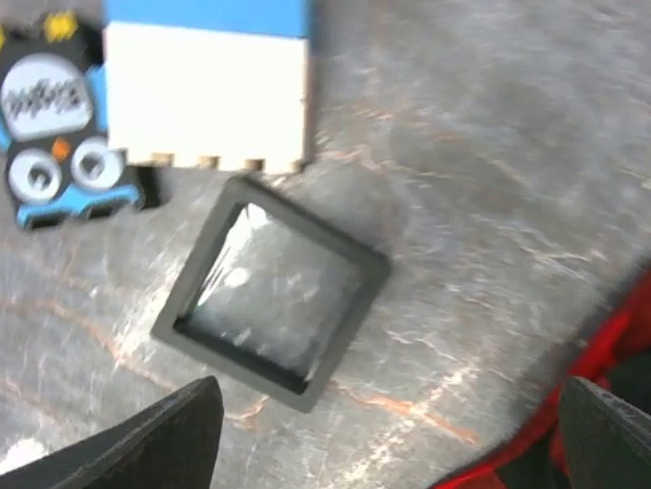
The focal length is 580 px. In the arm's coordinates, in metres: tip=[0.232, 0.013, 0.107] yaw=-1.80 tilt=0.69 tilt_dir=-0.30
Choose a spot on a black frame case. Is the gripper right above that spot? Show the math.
Black frame case: pixel (260, 373)
Spot straight below the gripper: (379, 323)
Offset right in the image ~ -0.049 m
Offset up in the image ~ -0.019 m
Image right, in the arm's axes = (cos(yaw), sin(yaw)) = (cos(-1.80), sin(-1.80)) = (-0.227, -0.974)
Image up, in the arm's axes = (-sin(yaw), cos(yaw)) = (0.974, -0.227)
Move = offset right * image right + offset up * image up = -0.049 * (-0.227, -0.974) + (-0.019) * (0.974, -0.227) = (-0.007, 0.052) m
Goal = tip + move = (0.232, 0.013) + (-0.007, 0.052) = (0.225, 0.065) m
Length of the move = sqrt((-0.007)**2 + 0.052**2) = 0.052 m
Lined up (within 0.02 m)? 0.052 >= 0.02, so no
